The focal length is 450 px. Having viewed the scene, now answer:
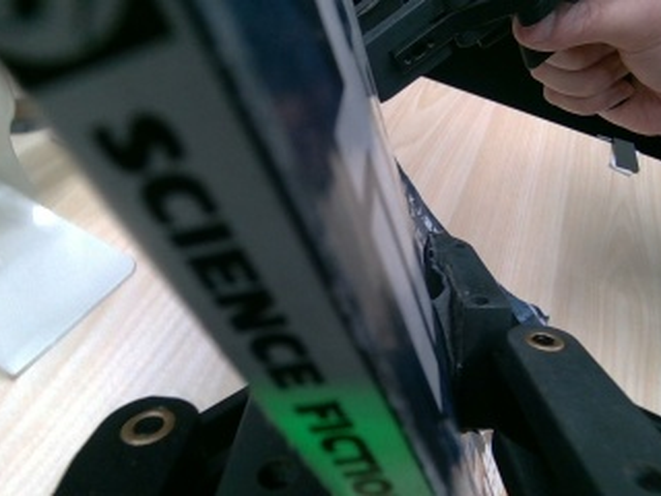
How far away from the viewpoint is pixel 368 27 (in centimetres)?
18.2

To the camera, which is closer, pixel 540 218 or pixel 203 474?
pixel 203 474

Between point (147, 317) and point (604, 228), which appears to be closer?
point (147, 317)

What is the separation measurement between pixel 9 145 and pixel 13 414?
138 mm

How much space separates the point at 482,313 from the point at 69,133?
0.07m

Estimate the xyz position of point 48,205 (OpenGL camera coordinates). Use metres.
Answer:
(-0.181, 0.027, -0.301)

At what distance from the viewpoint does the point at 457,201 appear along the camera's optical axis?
1.120 ft

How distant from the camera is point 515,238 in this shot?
323 millimetres

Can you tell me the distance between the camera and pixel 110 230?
29.3 cm

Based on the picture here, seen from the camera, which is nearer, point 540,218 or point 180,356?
point 180,356

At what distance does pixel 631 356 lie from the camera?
0.878ft

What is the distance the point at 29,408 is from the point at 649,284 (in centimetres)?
38.5

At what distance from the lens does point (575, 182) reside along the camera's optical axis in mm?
371

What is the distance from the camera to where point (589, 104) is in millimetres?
202

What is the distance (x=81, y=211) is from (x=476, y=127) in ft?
1.08

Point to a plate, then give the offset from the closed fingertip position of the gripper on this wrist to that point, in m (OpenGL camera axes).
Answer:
(15, 257), offset (-0.200, 0.002, -0.160)

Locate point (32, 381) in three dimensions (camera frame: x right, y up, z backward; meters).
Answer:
(-0.146, -0.065, -0.229)

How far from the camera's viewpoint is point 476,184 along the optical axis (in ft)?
1.17
